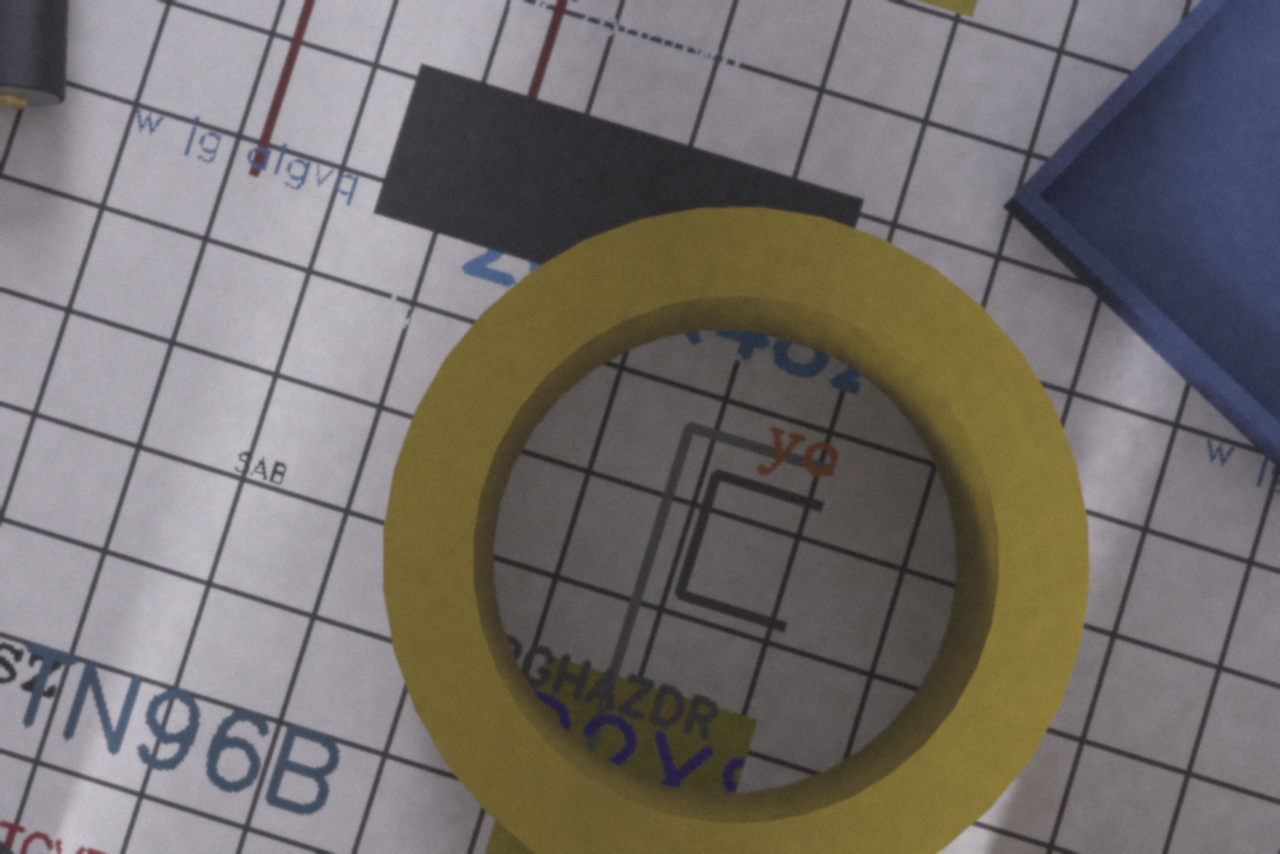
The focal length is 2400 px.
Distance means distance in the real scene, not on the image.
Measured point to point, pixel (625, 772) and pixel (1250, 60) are 6.1 in apart.
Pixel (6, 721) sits 15.4 in from the camera.
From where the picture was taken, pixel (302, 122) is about 15.7 in away.
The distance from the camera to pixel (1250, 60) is 15.6 in.
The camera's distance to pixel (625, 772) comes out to 15.2 in.
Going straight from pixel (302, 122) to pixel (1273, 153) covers 6.3 in.
